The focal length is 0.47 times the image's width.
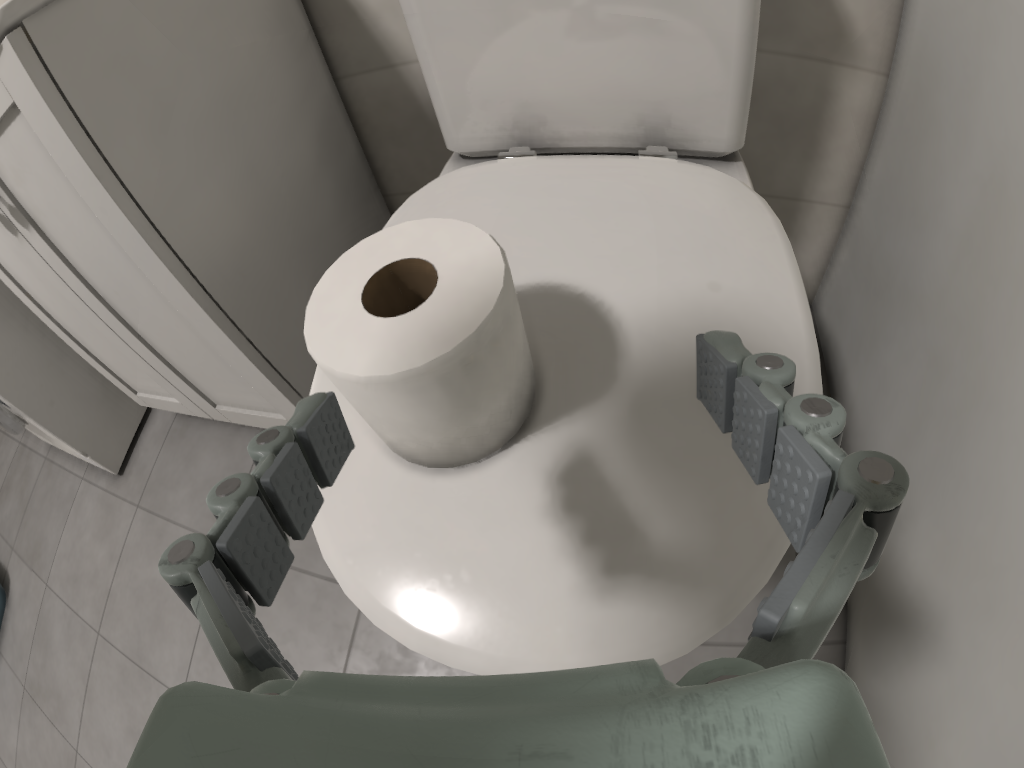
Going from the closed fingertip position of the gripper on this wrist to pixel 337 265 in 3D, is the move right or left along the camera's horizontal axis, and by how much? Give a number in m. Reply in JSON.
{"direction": "left", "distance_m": 0.095}

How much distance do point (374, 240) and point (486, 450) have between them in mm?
133

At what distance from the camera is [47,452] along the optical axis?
1.02m

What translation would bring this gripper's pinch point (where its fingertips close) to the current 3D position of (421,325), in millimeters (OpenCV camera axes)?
(-40, -29, 56)

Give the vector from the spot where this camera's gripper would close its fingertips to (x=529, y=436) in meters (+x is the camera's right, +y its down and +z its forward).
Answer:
(0.009, 0.028, 0.127)

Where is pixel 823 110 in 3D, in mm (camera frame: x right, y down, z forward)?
(448, -393, 505)

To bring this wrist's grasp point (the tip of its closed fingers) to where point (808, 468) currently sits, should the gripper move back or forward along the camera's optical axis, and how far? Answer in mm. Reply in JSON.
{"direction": "back", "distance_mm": 72}

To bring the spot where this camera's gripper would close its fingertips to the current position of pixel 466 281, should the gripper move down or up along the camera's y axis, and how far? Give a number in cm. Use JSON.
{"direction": "up", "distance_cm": 5.0}

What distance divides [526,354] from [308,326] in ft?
0.38

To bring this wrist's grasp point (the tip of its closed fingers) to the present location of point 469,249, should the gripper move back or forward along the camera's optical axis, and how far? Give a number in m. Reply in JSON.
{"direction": "forward", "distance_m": 0.078}

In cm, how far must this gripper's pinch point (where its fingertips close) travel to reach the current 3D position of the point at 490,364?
7.0

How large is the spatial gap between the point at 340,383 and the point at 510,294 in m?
0.09

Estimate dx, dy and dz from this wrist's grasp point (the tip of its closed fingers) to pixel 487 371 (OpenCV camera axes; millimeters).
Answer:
(-12, -9, 69)

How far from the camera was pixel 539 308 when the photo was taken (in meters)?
0.33

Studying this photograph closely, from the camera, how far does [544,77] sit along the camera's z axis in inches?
16.77

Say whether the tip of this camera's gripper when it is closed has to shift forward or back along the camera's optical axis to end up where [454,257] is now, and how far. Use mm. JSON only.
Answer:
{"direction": "forward", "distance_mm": 77}

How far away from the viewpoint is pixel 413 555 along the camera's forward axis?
0.25 meters

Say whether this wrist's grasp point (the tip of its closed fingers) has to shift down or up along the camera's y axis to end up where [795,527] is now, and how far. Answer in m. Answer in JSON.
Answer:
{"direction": "down", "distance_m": 0.027}

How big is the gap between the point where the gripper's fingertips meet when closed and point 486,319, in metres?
0.06

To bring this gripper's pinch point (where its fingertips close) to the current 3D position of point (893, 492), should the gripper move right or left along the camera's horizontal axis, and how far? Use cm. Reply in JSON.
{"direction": "right", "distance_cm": 6.6}
